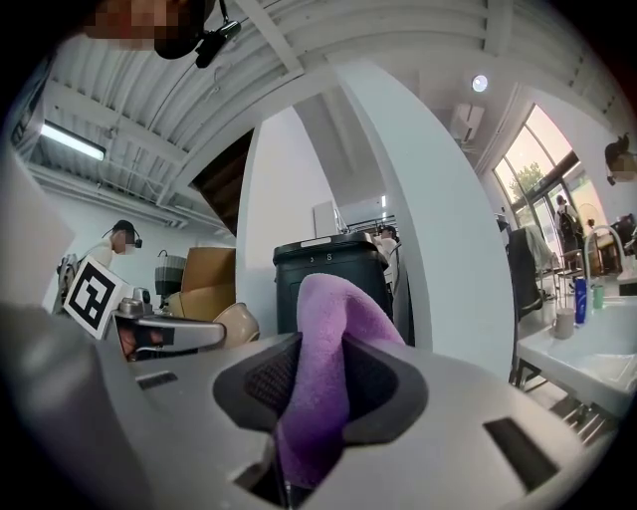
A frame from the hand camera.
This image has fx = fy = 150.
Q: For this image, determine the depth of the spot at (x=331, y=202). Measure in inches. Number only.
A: 71.7
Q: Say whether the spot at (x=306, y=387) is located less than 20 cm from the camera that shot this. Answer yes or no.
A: Yes
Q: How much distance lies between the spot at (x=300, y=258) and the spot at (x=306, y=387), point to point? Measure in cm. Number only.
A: 60.4
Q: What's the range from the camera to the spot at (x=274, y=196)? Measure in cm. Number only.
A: 112.9
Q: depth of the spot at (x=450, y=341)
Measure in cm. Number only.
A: 21.9
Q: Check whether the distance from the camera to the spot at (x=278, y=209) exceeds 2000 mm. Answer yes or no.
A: No
